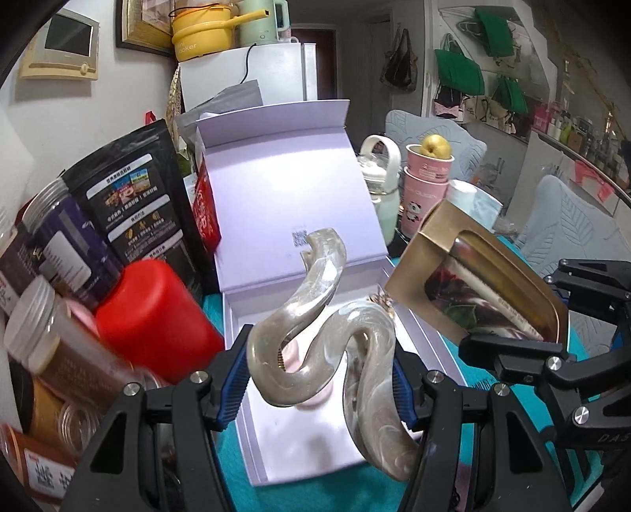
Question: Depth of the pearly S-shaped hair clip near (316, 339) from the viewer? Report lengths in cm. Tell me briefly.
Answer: Estimated at 9.2 centimeters.

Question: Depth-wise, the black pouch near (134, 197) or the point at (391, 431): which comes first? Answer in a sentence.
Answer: That's the point at (391, 431).

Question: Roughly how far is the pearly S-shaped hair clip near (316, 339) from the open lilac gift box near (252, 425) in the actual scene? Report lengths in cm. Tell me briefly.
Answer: About 19.8 centimeters, straight-line.

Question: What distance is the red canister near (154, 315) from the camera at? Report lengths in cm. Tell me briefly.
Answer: Maybe 16.1 centimeters.

